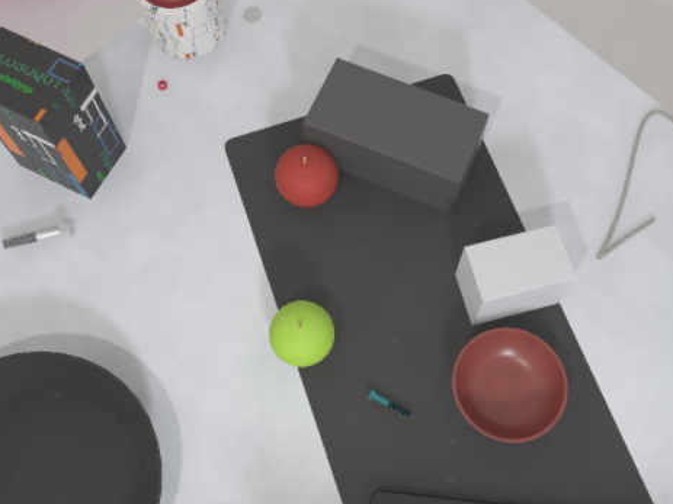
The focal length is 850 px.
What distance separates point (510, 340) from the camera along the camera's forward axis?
805 mm

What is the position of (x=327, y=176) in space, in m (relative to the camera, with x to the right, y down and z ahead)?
(-0.008, -0.075, 0.836)

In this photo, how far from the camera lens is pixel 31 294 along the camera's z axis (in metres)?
0.850

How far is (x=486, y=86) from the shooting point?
0.927 meters

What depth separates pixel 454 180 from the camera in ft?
2.639

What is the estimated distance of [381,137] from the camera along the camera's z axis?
82.2 centimetres

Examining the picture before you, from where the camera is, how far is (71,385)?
804mm

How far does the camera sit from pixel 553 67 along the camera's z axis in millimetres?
934

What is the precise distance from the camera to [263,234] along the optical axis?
0.868 metres

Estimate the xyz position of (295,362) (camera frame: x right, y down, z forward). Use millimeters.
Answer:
(-37, 101, 783)

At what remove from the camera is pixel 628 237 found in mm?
855

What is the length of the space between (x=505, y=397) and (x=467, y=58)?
14.98 inches

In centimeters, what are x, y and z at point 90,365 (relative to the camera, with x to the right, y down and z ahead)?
(-22.0, 10.1, 77.7)
